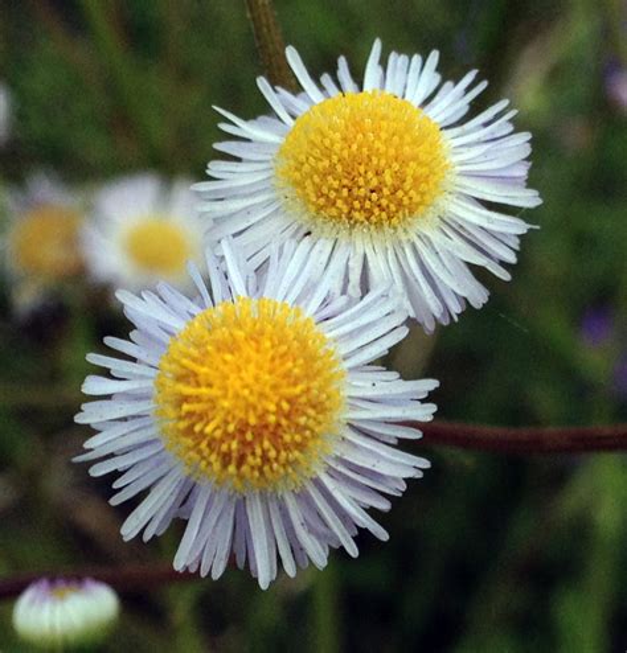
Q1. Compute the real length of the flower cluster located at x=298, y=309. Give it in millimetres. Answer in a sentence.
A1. It measures roughly 30 millimeters.

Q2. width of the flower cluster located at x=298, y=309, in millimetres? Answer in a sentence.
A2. I'd put it at 20 millimeters.

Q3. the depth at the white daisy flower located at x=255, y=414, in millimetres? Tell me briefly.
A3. Roughly 82 millimeters from the viewpoint.

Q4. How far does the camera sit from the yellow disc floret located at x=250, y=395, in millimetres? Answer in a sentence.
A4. It's roughly 82 millimeters from the lens.

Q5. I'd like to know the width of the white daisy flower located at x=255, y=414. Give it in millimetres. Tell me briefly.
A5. Best guess: 18 millimeters.

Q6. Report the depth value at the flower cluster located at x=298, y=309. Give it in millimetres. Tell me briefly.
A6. 85 millimeters from the camera.

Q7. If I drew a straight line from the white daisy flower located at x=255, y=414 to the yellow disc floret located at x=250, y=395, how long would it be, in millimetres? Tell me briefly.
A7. 1 millimeter

